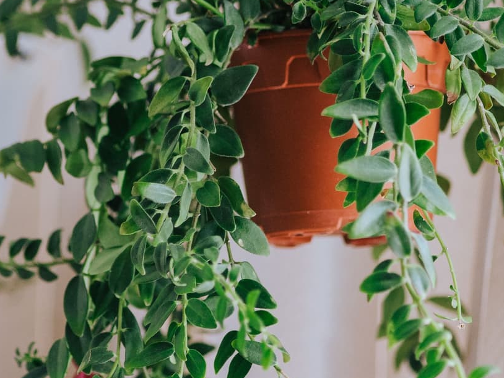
If I'm looking through this camera, how far away is the terracotta plastic pot located at [305, 136]? Roughly is fine.
28 inches.
What distance is the pot rim located at [310, 31] from the camera at? Roughly is fine.
28 inches.
Which one's nearer, point [41, 263] or point [21, 73]?
Point [41, 263].
Point [299, 276] is how far from the camera? Roughly is fine.
36 inches.
